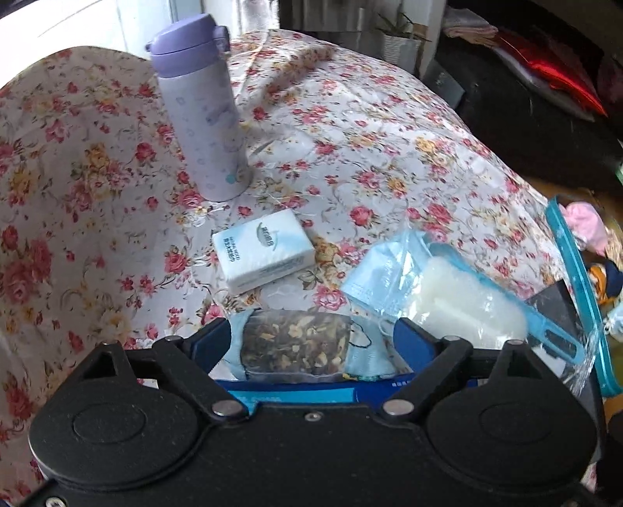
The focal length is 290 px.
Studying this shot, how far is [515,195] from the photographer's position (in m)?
0.305

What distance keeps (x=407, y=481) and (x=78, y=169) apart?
281mm

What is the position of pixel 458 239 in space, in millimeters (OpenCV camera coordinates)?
(143, -14, 261)

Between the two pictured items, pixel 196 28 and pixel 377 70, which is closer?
pixel 196 28

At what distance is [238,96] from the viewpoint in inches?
13.99

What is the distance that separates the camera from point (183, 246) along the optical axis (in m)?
0.253

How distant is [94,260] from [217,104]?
163mm

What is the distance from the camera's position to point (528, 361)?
6.9 cm

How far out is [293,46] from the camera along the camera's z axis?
1.494 feet

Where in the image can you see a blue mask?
(381, 274)

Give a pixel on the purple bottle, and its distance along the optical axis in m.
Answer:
(199, 113), 0.202 m

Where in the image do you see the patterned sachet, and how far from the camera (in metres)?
(296, 347), 0.158 metres

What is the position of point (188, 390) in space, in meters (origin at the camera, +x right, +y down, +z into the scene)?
(-0.032, 0.035, 0.063)

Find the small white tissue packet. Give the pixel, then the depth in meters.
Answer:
(263,249), 0.215 meters

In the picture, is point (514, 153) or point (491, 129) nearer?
point (491, 129)

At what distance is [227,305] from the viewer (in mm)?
221

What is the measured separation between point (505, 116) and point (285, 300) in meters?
0.921

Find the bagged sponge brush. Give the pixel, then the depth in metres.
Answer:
[467, 308], 0.157 metres

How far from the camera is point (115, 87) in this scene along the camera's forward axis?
0.229 m

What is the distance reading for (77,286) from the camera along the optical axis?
6.66 inches

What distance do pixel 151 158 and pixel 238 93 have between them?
0.177 m

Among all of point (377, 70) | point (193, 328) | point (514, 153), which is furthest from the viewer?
point (514, 153)
